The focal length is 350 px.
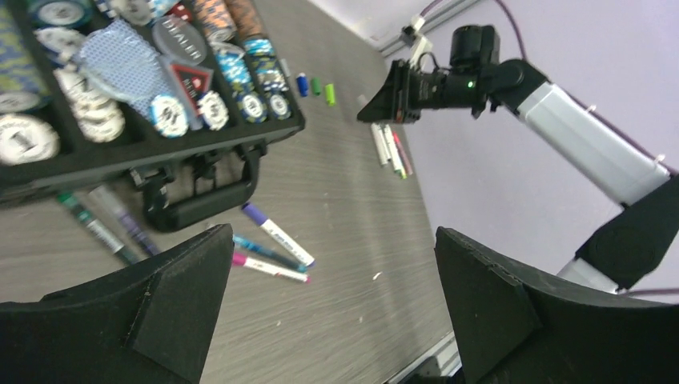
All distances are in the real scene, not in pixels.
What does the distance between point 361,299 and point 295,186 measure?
0.654 feet

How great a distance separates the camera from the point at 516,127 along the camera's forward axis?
0.75 metres

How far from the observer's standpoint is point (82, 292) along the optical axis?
0.248ft

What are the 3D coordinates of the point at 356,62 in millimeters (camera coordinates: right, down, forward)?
(39, -295, 774)

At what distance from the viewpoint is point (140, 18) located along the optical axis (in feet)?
1.00

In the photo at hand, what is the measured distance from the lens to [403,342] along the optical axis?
0.58m

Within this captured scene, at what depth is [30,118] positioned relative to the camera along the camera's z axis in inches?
9.46

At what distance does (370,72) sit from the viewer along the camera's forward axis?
2.678 ft

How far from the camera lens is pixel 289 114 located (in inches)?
17.66

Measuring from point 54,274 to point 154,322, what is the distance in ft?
0.76

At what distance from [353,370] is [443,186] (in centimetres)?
50.9

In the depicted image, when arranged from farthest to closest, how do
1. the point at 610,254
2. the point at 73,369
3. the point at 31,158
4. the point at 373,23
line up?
the point at 373,23
the point at 610,254
the point at 31,158
the point at 73,369

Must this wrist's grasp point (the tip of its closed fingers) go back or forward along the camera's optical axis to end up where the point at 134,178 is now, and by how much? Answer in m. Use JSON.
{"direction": "forward", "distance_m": 0.119}

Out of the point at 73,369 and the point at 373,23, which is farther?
the point at 373,23

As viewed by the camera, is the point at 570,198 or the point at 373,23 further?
the point at 373,23

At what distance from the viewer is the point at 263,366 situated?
14.18 inches

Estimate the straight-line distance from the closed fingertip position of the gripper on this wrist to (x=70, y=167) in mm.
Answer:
202

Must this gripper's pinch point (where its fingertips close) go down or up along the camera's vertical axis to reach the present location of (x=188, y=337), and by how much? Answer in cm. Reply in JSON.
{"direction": "down", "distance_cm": 2.6}

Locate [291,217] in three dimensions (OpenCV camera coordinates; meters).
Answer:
(-0.063, 0.031, 0.463)

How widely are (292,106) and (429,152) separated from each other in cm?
49.5

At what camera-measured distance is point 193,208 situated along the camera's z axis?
327 mm

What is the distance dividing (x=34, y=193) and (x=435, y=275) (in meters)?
0.70

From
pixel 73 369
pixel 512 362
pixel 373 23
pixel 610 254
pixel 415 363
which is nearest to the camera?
pixel 73 369

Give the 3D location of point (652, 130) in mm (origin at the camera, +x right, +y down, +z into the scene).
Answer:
(568, -116, 620)

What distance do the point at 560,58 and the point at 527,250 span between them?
40.5 cm

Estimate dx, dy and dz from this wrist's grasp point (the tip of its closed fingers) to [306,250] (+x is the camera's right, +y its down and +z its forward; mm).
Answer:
(-42, 58, 316)

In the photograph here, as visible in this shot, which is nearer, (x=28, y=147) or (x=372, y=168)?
(x=28, y=147)
